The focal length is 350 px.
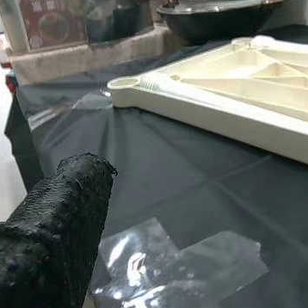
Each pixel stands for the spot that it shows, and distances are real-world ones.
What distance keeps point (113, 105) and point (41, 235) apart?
51.6 centimetres

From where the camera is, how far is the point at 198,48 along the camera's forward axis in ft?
2.664

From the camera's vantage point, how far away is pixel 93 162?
94 mm

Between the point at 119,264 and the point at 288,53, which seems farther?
the point at 288,53

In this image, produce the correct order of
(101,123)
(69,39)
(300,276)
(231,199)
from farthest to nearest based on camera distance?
(69,39) → (101,123) → (231,199) → (300,276)

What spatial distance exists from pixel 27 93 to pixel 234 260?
1.907ft

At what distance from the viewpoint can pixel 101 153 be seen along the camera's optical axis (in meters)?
0.442

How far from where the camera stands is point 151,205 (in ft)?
1.078

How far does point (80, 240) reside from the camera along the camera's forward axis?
0.253 ft

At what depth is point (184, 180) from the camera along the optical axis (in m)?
0.355

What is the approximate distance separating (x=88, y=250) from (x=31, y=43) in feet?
3.555

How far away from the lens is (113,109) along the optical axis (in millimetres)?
565

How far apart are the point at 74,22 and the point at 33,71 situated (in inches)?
7.46

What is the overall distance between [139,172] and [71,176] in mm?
303

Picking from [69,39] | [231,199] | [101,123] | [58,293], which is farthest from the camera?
[69,39]

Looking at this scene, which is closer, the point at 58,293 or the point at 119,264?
the point at 58,293

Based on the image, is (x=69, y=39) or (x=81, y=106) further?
(x=69, y=39)

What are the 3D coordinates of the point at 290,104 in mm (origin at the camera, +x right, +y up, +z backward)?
(181, 65, -445)

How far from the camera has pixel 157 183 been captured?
36.0 centimetres

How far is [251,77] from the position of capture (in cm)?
50.4

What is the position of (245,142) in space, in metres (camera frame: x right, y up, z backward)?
(0.108, 0.012, -0.401)

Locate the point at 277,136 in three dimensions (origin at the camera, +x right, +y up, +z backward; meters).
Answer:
(0.131, 0.018, -0.359)

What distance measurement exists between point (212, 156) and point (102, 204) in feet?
1.006
